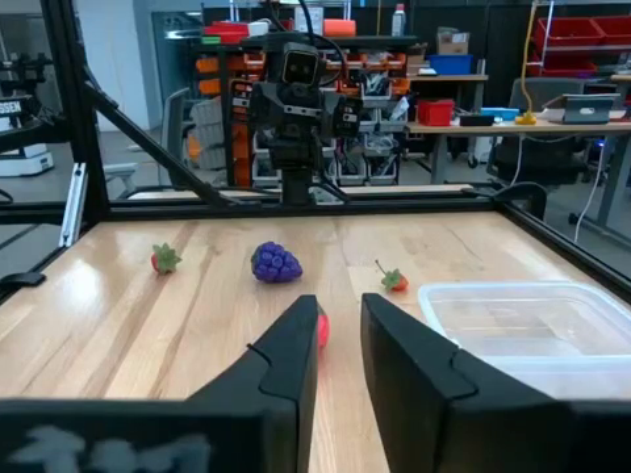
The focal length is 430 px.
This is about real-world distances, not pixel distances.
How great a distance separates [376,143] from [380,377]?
2.372 metres

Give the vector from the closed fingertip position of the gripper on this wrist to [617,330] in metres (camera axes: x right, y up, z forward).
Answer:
(0.256, -0.063, 0.268)

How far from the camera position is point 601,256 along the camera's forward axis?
2715 millimetres

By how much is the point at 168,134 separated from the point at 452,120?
1.595 meters

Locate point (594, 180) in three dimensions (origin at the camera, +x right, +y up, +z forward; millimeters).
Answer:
(2085, 418, 3256)

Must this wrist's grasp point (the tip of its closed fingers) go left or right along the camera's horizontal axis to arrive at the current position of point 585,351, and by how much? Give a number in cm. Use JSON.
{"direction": "right", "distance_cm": 24.7}

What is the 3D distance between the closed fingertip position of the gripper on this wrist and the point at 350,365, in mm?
297

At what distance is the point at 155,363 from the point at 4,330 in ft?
0.620

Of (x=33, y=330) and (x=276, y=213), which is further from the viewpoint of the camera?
(x=276, y=213)

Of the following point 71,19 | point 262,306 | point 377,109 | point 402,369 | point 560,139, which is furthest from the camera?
point 560,139

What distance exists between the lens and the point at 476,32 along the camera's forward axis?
16.209 ft

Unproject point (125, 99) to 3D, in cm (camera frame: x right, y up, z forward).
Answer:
(-212.2, 153.2, 463.5)

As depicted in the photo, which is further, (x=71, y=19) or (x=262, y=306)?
(x=71, y=19)

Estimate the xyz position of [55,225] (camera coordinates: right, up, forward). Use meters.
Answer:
(-0.471, 0.020, 0.746)

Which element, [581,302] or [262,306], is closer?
[581,302]

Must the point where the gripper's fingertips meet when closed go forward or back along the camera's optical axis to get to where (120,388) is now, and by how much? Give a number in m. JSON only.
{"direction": "forward", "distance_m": 0.245}

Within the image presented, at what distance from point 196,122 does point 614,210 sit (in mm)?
3102

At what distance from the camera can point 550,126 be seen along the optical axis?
2416mm

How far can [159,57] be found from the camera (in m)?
4.653

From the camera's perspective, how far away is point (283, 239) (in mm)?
666

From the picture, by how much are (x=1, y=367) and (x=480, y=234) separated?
0.646m

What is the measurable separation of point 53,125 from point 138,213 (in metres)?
0.220

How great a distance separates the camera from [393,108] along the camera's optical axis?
234.3cm

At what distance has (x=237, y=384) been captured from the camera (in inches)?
2.40

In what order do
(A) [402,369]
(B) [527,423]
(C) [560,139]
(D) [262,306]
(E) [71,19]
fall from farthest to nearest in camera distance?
(C) [560,139] → (E) [71,19] → (D) [262,306] → (A) [402,369] → (B) [527,423]

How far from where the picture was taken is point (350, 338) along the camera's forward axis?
0.427 metres

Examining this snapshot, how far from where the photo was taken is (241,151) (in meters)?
2.809
